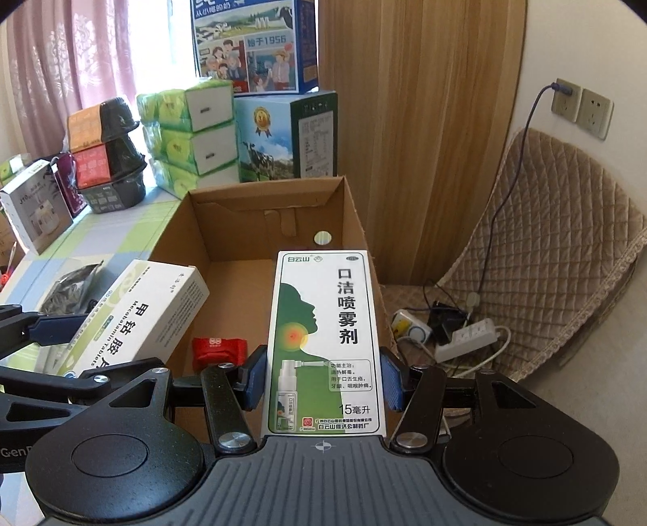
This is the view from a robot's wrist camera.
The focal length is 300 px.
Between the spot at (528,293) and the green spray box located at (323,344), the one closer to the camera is the green spray box located at (323,344).
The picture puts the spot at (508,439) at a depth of 0.050 meters.
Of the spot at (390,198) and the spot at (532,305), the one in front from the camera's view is the spot at (532,305).
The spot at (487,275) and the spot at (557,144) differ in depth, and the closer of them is the spot at (557,144).
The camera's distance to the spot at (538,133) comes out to 0.480 meters.
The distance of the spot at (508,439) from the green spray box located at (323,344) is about 0.092 meters.
